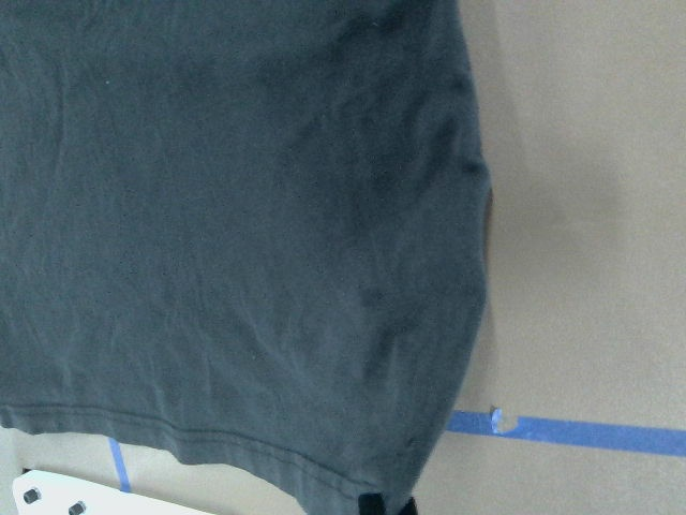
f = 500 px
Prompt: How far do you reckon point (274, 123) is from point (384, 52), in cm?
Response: 5.9

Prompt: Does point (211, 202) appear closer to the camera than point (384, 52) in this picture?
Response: Nope

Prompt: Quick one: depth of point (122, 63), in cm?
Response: 25.7

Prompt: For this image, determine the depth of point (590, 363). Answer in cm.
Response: 18.1

